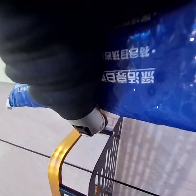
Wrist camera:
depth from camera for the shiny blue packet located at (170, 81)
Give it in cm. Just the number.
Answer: 5.5
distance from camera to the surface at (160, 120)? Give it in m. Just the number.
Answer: 0.064
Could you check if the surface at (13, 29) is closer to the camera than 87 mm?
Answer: yes
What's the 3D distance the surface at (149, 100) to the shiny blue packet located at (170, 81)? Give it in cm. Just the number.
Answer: 1.3
